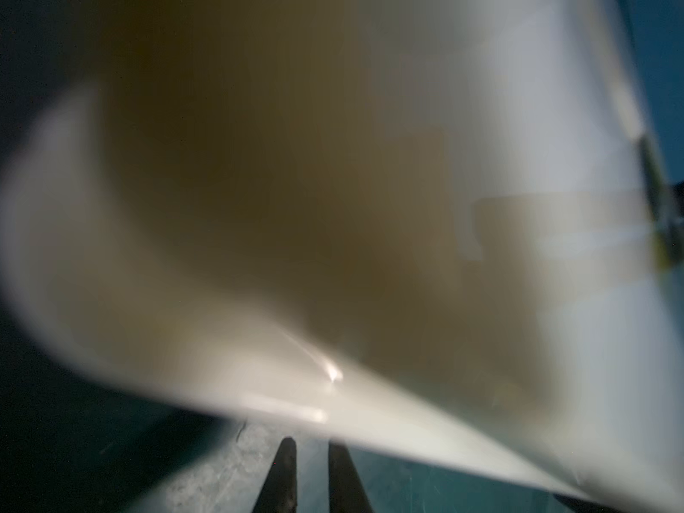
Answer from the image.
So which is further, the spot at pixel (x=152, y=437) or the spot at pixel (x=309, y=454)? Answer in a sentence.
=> That would be the spot at pixel (x=309, y=454).
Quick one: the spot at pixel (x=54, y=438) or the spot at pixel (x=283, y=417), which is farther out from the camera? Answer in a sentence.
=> The spot at pixel (x=283, y=417) lies farther out.
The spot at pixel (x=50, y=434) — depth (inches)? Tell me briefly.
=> Roughly 3.3 in.
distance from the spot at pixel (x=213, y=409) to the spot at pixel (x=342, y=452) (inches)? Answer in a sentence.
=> They're about 2.5 in apart.
